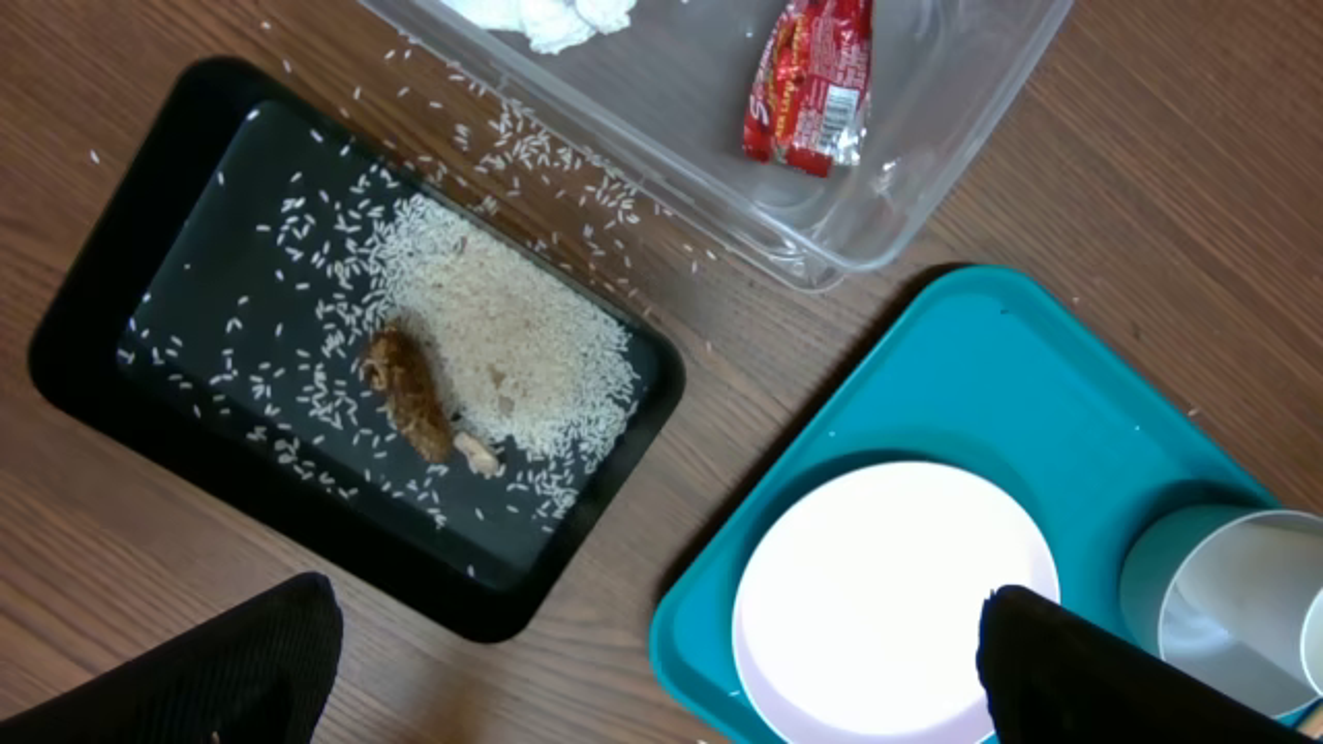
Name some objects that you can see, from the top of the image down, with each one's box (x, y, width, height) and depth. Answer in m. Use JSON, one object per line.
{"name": "clear plastic container", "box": [362, 0, 709, 291], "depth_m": 0.347}
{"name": "red snack packet", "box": [742, 0, 130, 178], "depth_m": 0.327}
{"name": "black tray", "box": [29, 60, 655, 583], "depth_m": 0.349}
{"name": "white rice pile", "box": [360, 196, 277, 275], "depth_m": 0.360}
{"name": "teal tray", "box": [649, 267, 626, 475], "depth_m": 0.378}
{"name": "brown chicken drumstick", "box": [362, 320, 91, 143], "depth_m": 0.334}
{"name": "white plate", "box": [734, 463, 324, 281], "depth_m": 0.392}
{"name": "light blue cup", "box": [1118, 504, 199, 213], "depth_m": 0.393}

